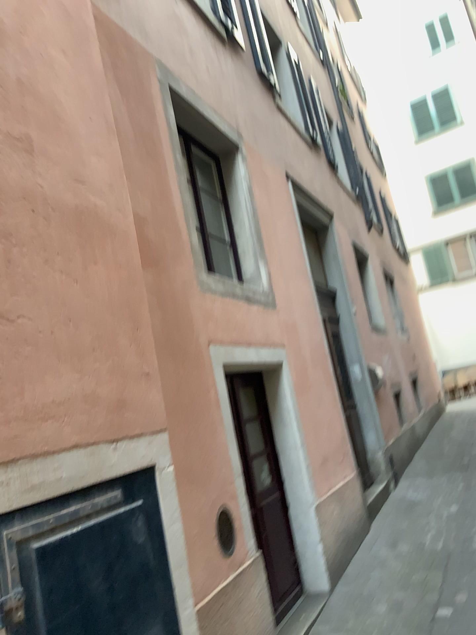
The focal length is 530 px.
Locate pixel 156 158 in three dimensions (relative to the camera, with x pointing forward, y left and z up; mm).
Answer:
(2957, 460, 872)

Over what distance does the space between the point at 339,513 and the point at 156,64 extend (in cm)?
355

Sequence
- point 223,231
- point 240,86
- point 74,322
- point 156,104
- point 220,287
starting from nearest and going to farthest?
1. point 74,322
2. point 156,104
3. point 220,287
4. point 223,231
5. point 240,86

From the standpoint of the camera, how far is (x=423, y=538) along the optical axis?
437 cm

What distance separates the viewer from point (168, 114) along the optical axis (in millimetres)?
3275

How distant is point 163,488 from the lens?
204 centimetres

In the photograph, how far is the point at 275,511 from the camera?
3789 mm

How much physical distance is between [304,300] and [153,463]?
3.10 m

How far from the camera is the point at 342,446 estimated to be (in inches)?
192

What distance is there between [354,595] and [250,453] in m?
1.17

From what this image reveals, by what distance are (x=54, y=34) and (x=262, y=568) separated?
278cm

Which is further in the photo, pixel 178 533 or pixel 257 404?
pixel 257 404

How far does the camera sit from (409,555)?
4.09 metres

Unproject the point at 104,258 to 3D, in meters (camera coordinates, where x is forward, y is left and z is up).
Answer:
(2.06, 0.52, 0.22)

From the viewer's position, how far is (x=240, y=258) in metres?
4.12

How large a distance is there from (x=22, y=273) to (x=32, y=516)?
715 millimetres

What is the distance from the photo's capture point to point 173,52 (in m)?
3.62

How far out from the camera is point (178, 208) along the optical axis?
306 centimetres

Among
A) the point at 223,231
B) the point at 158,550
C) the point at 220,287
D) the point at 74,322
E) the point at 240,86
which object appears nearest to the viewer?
the point at 74,322

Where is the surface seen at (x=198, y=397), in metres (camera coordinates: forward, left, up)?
(2.73, 0.21, -0.42)

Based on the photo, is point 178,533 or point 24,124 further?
point 178,533

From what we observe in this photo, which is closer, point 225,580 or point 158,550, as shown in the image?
point 158,550

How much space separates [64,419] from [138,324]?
0.59m
